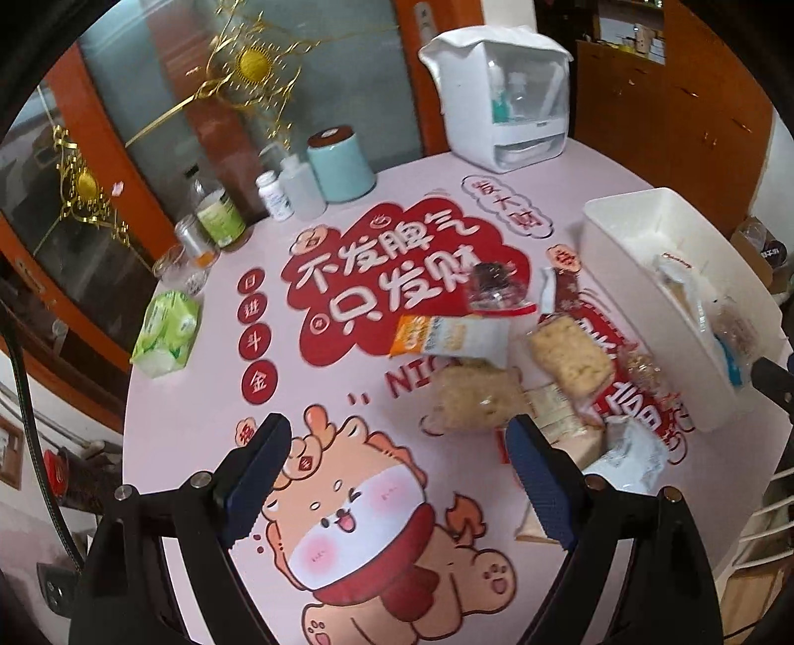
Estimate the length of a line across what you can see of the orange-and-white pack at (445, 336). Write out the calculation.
Actual size ≈ 11.9 cm
Opposite edges: (396, 331), (509, 343)
Size in pixels = sqrt((509 - 396)^2 + (343 - 331)^2) = 114 px
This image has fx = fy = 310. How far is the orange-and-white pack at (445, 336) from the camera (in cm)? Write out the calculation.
Depth = focal length * actual size / size in pixels = 310 * 11.9 / 114 = 32.4 cm
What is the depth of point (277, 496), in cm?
27.0
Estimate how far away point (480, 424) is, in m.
0.254
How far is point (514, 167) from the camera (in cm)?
51.8
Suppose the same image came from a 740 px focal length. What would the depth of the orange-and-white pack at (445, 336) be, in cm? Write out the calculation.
Depth = focal length * actual size / size in pixels = 740 * 11.9 / 114 = 77.2 cm
